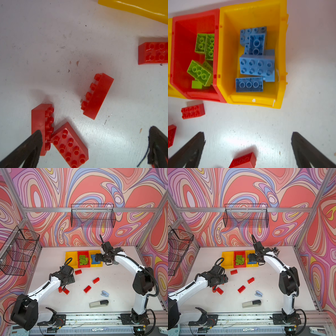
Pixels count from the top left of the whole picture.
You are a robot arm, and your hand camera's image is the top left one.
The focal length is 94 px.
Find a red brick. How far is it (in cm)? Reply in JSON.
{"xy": [97, 96], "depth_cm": 13.8}
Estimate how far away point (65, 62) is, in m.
0.162
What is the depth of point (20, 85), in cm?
16.0
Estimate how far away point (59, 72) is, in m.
0.163
